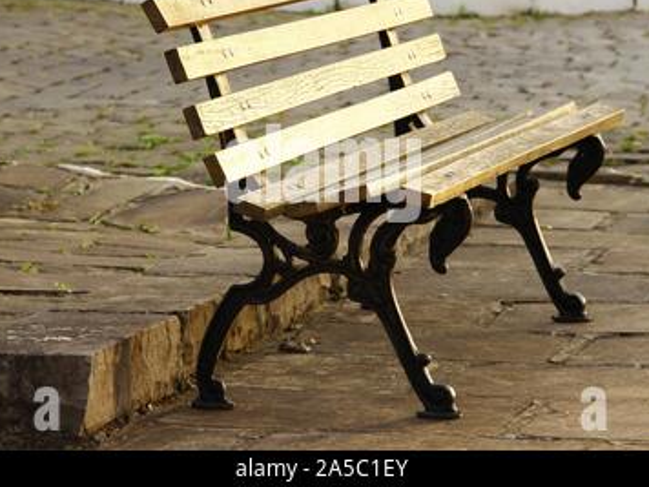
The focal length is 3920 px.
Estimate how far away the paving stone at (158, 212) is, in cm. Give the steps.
Edge pixels: (105, 219), (226, 213)
True span ≈ 37.2 cm
Span in pixels = √((226 − 105)² + (219 − 213)²) = 121 px
Depth = focal length × true span ÷ span in pixels = 3920 × 37.2 ÷ 121 = 1205.2 cm
